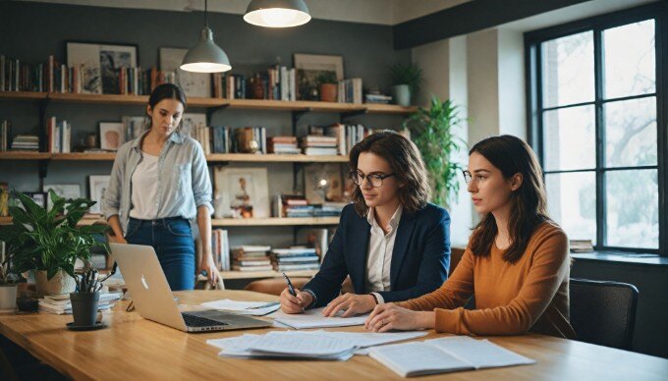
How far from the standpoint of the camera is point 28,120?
5328 millimetres

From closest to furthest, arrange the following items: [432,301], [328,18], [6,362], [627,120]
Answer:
1. [6,362]
2. [432,301]
3. [627,120]
4. [328,18]

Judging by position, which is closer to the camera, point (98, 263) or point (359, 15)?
point (98, 263)

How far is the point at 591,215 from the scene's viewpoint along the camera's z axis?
5.48 metres

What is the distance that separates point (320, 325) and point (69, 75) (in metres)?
3.69

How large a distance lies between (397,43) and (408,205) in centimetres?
387

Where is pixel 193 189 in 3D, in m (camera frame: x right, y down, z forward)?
(-0.70, -0.01, 3.96)

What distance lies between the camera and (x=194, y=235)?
5.72m

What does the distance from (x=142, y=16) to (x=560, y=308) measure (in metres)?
4.25

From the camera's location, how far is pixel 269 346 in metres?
1.80

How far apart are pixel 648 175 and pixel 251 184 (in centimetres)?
276

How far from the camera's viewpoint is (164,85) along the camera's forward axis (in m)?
3.76

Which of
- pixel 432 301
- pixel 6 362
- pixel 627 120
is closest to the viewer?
pixel 6 362

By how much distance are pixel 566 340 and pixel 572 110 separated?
3.93 m

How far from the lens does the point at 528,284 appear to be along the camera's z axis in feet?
6.92

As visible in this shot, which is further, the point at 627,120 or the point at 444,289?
the point at 627,120

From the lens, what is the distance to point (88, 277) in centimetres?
238

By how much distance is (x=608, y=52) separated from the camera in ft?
17.5

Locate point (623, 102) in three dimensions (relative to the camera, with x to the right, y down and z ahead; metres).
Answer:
(1.89, -0.57, 5.23)

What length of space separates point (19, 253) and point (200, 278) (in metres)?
2.70

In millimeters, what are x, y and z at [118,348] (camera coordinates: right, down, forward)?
(-537, 392, 1994)

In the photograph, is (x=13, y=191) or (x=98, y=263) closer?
(x=13, y=191)

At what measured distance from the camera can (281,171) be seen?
6.09 m
